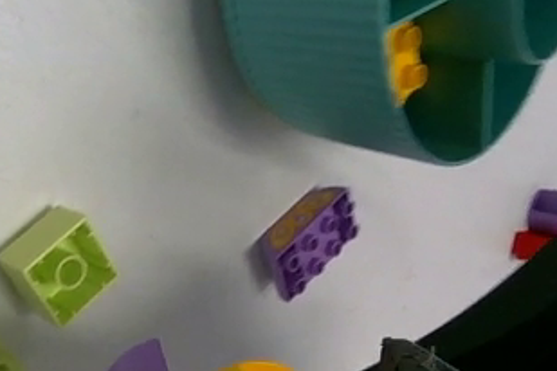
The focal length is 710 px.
### Is the lime green studded brick seen at (56, 262) narrow enough to be grasped by fingers that can open only to 0.61 in? Reply YES or NO.
NO.

### Which direction must the lime green studded brick seen at (56, 262) be moved, horizontally, to be centred in the photograph?
Right.

